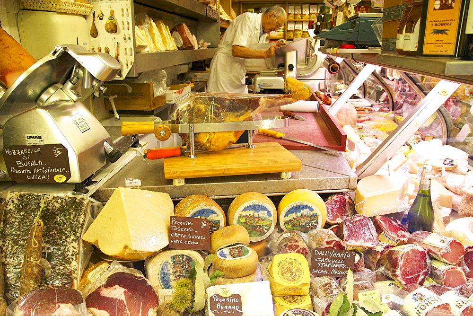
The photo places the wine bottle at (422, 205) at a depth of 2.0 m.
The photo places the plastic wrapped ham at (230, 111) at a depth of 2.0 m.
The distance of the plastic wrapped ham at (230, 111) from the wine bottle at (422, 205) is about 0.9 m.
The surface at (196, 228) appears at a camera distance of 1.8 m.
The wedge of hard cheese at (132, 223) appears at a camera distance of 1.7 m.
